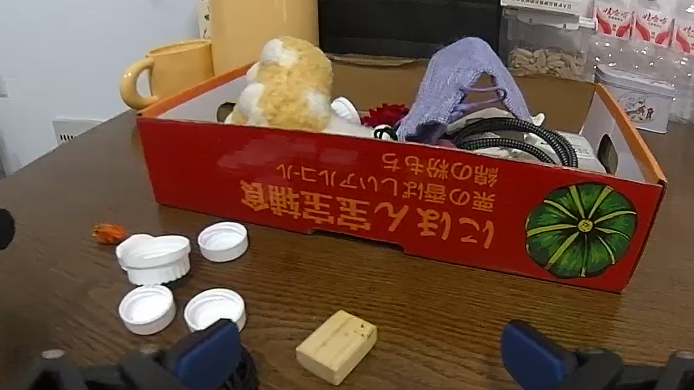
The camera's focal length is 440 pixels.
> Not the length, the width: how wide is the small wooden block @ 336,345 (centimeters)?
approximately 3.3 cm
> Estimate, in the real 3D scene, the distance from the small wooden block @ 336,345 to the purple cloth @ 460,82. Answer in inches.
approximately 5.7 in
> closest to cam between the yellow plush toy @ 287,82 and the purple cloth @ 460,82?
the purple cloth
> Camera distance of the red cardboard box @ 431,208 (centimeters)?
approximately 23.2 cm
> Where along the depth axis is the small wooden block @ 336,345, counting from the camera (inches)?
approximately 7.1 in
